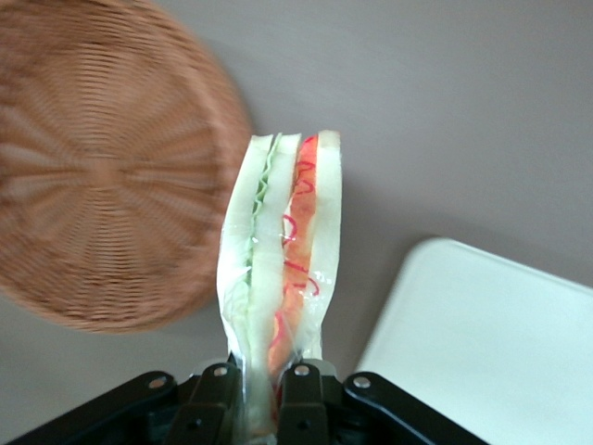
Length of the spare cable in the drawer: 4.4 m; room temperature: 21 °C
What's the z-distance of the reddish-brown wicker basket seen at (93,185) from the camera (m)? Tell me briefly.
Looks like 0.340m.
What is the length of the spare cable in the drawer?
4.4 m
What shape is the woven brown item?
Round
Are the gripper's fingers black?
Yes, they are black.
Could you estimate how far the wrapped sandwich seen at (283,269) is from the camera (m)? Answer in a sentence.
Its depth is about 0.135m.
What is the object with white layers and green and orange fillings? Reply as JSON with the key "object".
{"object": "sandwich"}
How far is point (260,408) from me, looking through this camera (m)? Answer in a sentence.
The depth is 0.116m.
